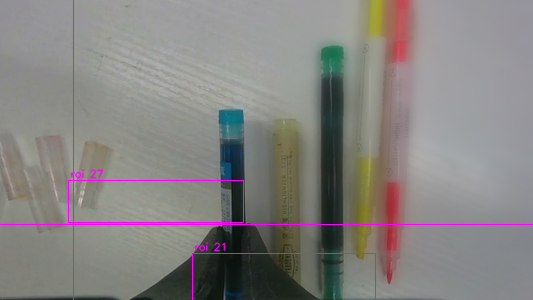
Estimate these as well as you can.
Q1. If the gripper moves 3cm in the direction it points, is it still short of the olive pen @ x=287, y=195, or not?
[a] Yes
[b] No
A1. [b]

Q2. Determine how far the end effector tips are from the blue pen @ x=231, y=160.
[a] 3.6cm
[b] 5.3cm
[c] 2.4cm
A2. [a]

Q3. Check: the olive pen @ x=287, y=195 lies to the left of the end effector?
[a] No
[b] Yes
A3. [a]

